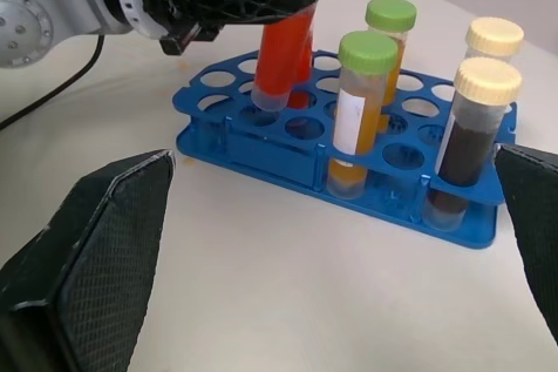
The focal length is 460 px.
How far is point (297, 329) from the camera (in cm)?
25.2
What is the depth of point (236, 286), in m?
0.272
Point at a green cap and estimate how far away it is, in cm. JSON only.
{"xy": [365, 52], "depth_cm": 24.9}
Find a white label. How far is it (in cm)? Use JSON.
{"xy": [349, 110], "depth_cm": 27.1}
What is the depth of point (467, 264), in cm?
29.0
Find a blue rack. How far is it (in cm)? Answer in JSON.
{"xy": [281, 148], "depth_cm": 31.9}
